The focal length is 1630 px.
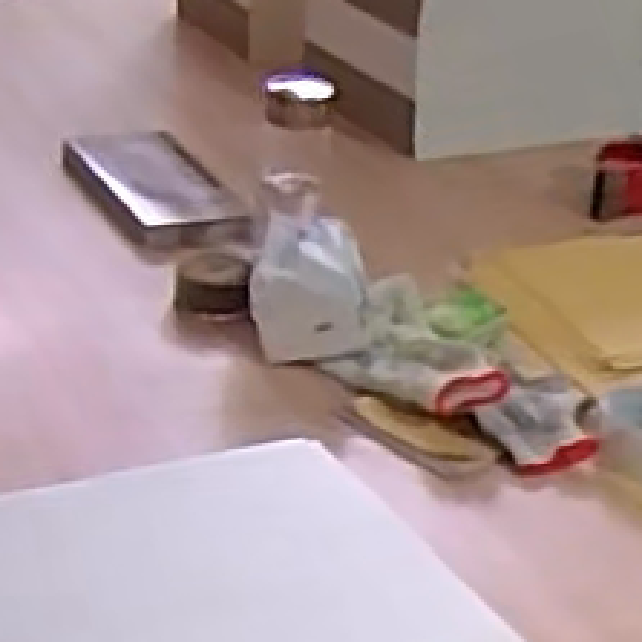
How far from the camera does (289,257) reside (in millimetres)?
1427

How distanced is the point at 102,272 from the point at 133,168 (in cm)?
27.9

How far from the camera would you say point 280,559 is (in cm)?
87.8

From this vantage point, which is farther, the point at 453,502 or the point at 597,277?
the point at 597,277

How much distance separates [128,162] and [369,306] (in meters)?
0.494

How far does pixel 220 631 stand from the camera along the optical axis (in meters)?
0.840

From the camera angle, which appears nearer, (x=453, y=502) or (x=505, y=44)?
(x=453, y=502)

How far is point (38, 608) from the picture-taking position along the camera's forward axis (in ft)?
2.750

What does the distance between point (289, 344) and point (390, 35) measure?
0.635m

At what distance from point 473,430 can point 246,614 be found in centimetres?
50.0

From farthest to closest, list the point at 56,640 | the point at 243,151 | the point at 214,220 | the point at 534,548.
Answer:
the point at 243,151 > the point at 214,220 > the point at 534,548 > the point at 56,640

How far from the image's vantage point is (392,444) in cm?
130.7

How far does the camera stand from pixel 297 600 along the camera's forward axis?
857 millimetres

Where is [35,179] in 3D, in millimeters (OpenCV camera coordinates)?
(-314, -155, 1794)

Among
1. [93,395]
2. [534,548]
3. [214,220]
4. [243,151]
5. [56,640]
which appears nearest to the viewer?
[56,640]

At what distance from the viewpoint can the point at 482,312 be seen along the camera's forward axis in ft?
4.914

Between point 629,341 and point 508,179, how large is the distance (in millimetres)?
361

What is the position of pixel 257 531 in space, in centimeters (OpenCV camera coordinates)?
(-3.5, 11.5, 89.4)

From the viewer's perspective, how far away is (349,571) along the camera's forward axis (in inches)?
34.41

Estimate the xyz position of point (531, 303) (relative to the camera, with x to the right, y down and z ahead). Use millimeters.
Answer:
(209, -17, 1622)

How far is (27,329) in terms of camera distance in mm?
1456

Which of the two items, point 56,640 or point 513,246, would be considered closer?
point 56,640

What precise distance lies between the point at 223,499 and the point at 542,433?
456 mm
